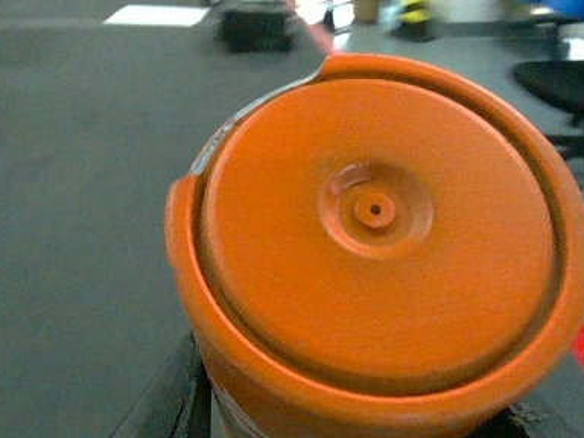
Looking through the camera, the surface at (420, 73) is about seven centimetres away.
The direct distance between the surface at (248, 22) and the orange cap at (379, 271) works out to one hundred seventeen centimetres.
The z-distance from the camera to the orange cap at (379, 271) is seven centimetres.
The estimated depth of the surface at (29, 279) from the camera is fifty-six centimetres.
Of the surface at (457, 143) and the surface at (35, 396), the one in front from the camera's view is the surface at (457, 143).
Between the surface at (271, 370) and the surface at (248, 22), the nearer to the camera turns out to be the surface at (271, 370).
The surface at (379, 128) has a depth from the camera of seven centimetres.
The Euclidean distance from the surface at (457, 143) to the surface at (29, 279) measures fifty-six centimetres.
